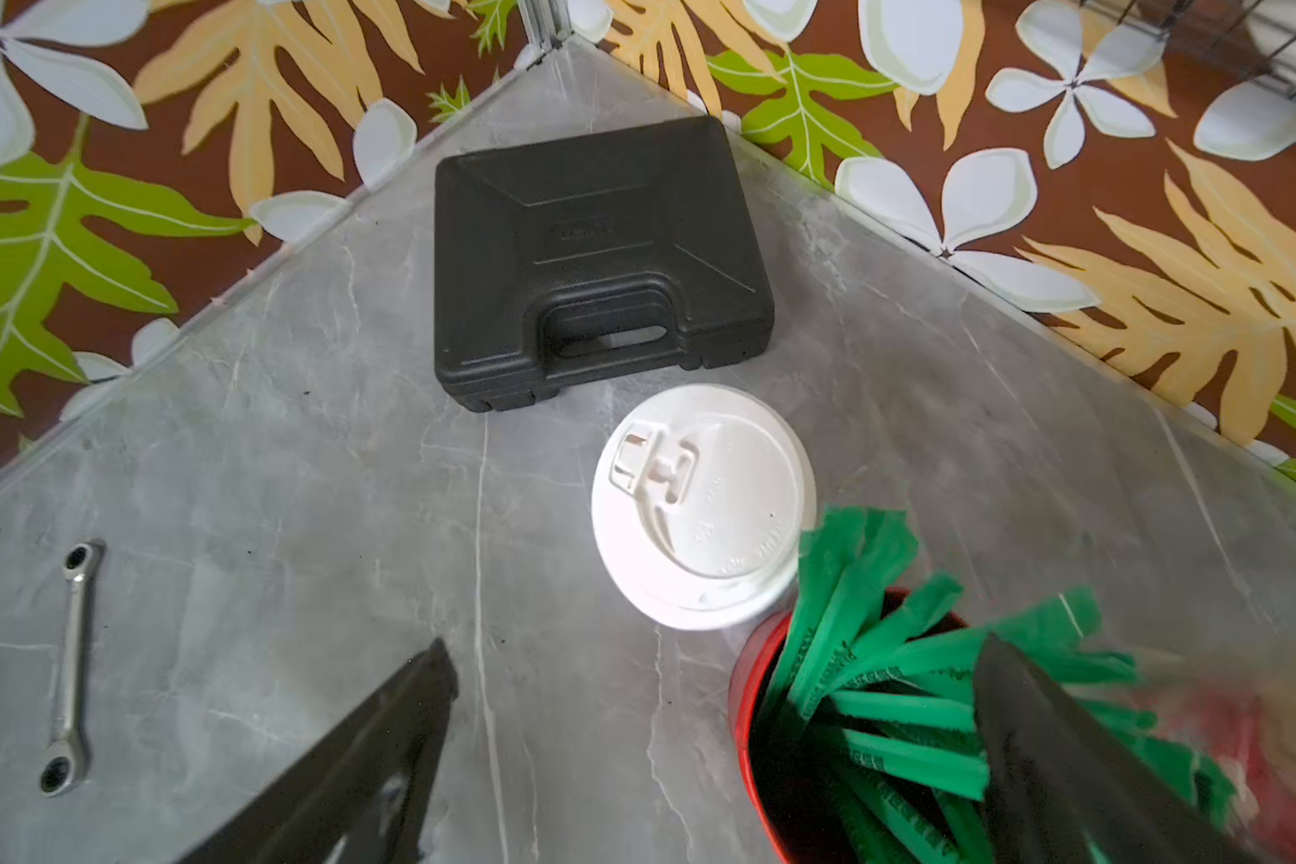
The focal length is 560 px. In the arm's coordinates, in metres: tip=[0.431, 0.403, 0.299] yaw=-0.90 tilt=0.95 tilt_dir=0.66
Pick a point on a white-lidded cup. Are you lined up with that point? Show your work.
White-lidded cup: at (703, 506)
Where the gripper would land, going straight down: (699, 682)
Gap right in the image ≈ 0.001 m
Gap up in the image ≈ 0.056 m
Image right, in the arm's axes = (cos(yaw), sin(yaw)) = (cos(-0.90), sin(-0.90)) = (0.622, -0.783)
Image up, in the arm's axes = (-sin(yaw), cos(yaw)) = (0.783, 0.622)
Move = gap right × image right + gap up × image up = 0.001 × (0.622, -0.783) + 0.056 × (0.783, 0.622) = (0.044, 0.034) m
Target = tip + move = (0.431, 0.403) + (0.044, 0.034) = (0.475, 0.437) m
Length of the move = √(0.044² + 0.034²) = 0.056 m
Lined up (within 0.02 m)? 0.056 ≥ 0.02, so no
